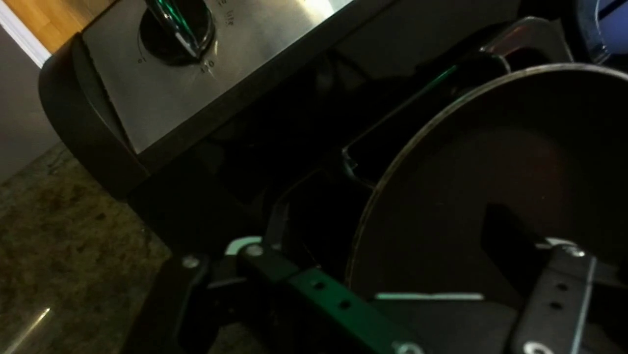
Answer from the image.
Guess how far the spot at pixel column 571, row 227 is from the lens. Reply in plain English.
The camera depth at the spot at pixel column 571, row 227 is 0.216 metres.
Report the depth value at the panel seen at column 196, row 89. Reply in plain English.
From the viewpoint of this photo, the panel seen at column 196, row 89 is 0.220 metres away.
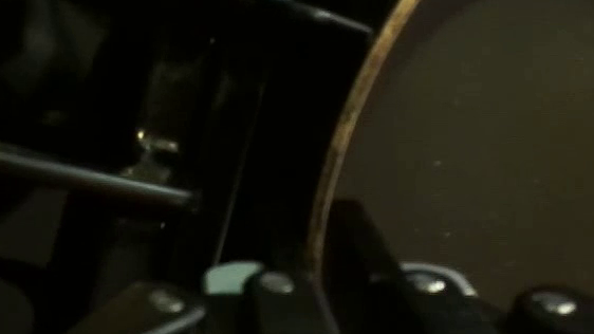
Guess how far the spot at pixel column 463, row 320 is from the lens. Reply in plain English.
The camera depth at the spot at pixel column 463, row 320 is 0.121 metres.
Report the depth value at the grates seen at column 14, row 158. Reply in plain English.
From the viewpoint of this photo, the grates seen at column 14, row 158 are 0.163 metres away.
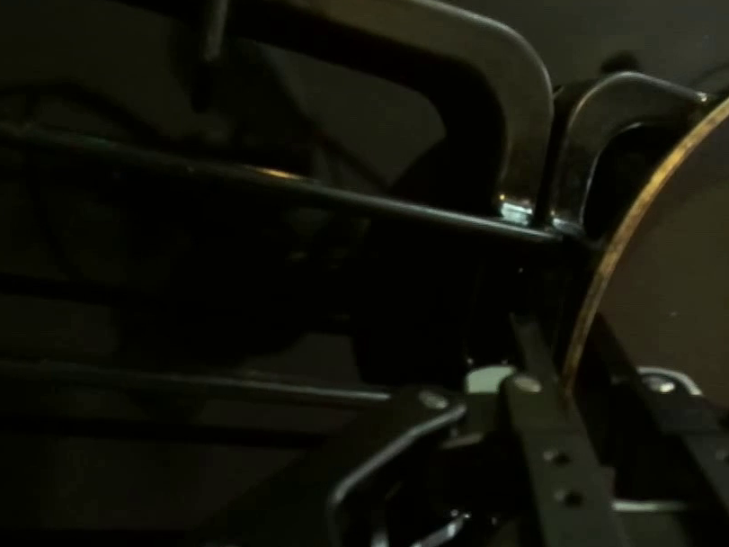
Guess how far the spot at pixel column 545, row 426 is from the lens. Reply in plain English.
The camera depth at the spot at pixel column 545, row 426 is 0.105 metres.
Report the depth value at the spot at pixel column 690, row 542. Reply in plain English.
From the viewpoint of this photo, the spot at pixel column 690, row 542 is 0.084 metres away.
